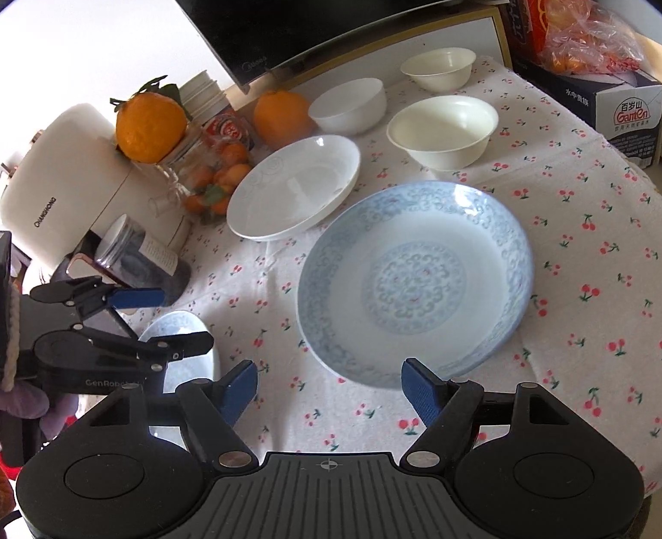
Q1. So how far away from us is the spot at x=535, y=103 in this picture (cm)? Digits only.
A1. 29.0

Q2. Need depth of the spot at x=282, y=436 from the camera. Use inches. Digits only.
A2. 8.4

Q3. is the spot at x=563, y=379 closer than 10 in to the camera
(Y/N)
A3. Y

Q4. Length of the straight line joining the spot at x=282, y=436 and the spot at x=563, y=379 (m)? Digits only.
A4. 0.198

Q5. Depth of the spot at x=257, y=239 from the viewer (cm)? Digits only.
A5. 31.9

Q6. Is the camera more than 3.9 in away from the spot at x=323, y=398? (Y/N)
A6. Y

